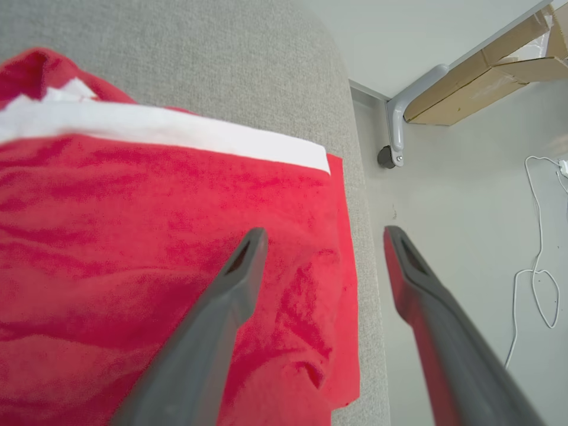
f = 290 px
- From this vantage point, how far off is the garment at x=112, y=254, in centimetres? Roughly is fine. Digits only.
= 13
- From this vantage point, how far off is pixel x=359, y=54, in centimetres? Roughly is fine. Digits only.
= 68
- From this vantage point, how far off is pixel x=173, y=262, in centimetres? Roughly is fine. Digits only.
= 14
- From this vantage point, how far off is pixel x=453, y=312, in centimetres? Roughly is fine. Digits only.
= 7
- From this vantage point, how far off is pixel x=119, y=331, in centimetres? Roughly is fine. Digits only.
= 12
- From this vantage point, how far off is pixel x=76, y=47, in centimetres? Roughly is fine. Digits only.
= 17
